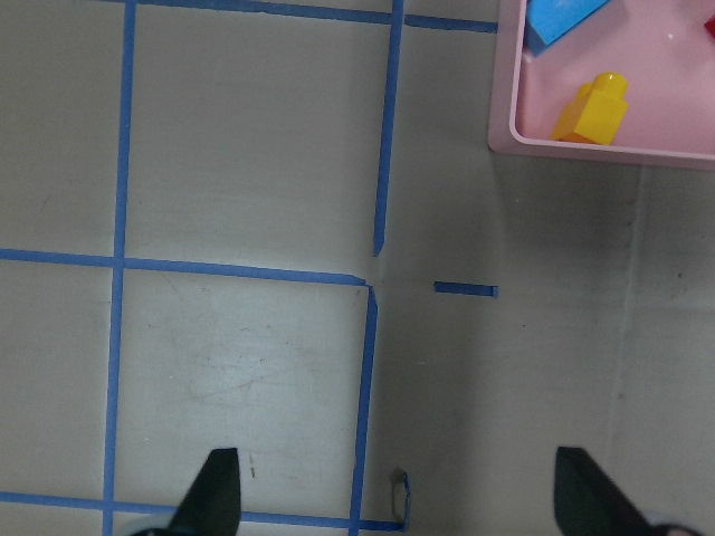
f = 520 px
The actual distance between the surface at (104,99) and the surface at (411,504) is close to forty-eight centimetres.
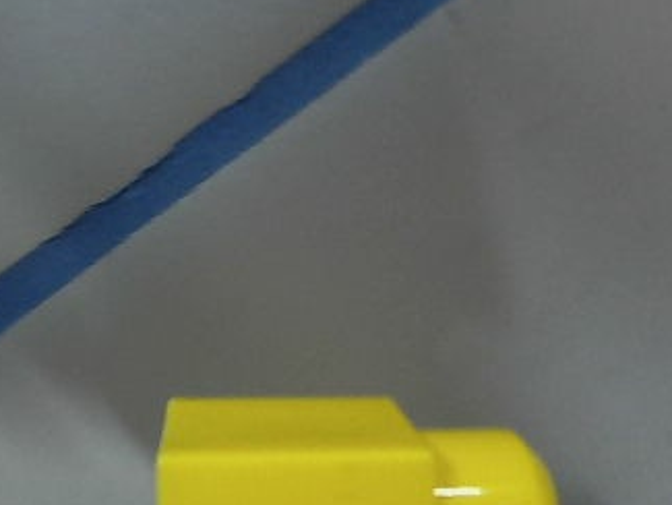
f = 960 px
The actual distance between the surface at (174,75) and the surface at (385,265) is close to six centimetres.
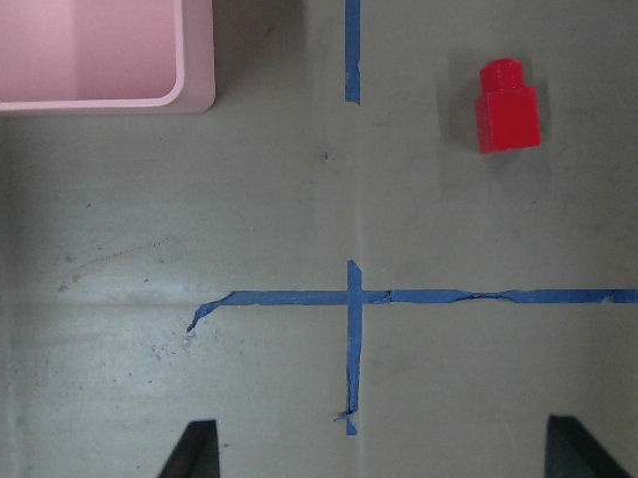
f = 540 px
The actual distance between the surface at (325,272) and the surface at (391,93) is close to thirteen centimetres.
